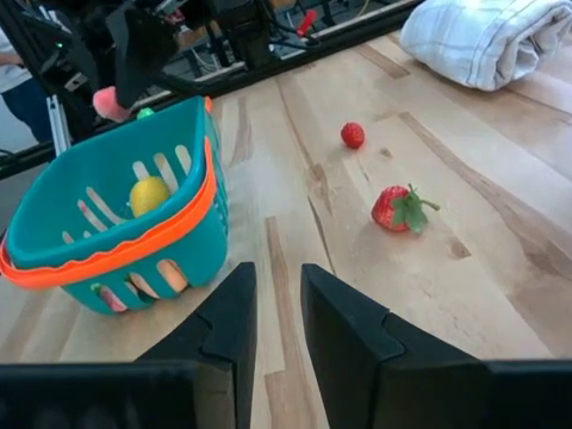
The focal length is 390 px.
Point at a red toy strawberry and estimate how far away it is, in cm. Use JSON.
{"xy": [397, 210], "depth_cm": 27.6}
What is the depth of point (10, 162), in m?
0.790
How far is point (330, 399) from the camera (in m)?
0.085
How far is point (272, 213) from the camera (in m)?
0.364
